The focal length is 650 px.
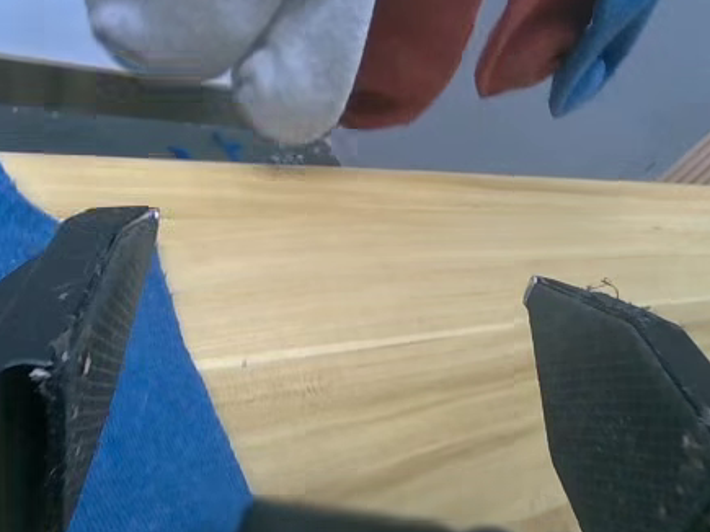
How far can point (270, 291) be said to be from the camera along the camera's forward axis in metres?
0.289

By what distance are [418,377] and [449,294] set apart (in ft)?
0.181

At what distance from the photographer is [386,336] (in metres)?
0.295

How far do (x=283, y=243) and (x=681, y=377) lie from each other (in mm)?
248

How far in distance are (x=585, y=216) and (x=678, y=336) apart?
343 mm

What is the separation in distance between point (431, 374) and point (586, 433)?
20.2 cm

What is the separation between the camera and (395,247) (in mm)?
334

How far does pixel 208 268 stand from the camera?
28.6cm

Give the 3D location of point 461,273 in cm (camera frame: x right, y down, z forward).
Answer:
(5.4, 0.4, 33.7)

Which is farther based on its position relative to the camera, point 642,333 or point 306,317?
point 306,317

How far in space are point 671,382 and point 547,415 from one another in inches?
1.19

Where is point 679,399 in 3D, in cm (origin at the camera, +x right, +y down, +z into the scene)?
(3.5, 1.4, 7.3)

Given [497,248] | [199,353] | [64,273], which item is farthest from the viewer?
[497,248]

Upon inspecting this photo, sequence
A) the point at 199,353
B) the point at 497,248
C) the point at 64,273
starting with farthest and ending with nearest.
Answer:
the point at 497,248
the point at 199,353
the point at 64,273

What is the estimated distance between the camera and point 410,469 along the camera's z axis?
257mm

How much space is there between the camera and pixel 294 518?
0.054 meters

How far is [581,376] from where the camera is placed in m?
0.092

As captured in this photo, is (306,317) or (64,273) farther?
(306,317)

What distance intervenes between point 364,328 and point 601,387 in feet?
0.685

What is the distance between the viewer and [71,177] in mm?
269

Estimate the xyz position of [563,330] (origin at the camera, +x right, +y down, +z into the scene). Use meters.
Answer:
(0.031, 0.010, 0.099)

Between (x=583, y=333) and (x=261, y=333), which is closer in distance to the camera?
(x=583, y=333)

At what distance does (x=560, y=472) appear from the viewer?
9.6 centimetres
